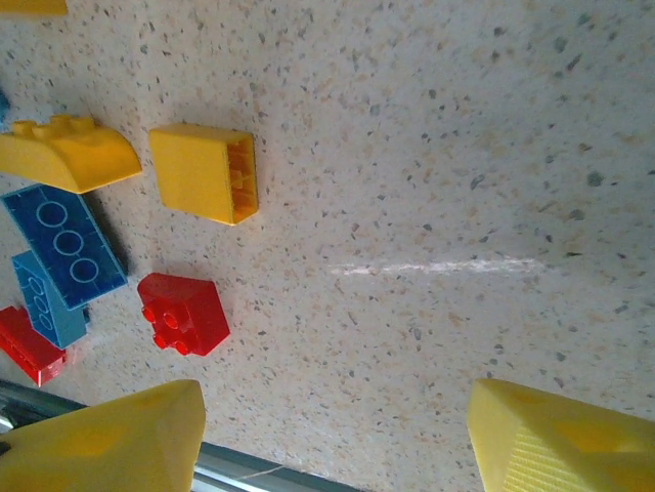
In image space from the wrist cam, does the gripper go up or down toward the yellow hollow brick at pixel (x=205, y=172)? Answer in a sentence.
Go up.

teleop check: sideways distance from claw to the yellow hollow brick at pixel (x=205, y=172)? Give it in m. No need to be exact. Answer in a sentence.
My estimate is 0.05 m left.

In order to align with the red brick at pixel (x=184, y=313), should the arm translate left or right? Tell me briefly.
Left, as far as I can tell.

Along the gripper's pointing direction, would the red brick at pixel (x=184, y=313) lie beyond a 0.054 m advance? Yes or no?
yes

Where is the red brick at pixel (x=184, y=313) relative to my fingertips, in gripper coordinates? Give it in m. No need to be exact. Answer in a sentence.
Move the gripper 0.07 m left, 0.04 m down and 0.08 m forward.

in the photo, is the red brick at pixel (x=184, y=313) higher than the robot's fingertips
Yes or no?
Yes.

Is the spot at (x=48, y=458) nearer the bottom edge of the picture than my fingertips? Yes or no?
Yes.

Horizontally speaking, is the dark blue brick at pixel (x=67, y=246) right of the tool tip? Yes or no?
no

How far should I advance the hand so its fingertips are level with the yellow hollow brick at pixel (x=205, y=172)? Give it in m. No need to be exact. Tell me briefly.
0.07 m ahead.

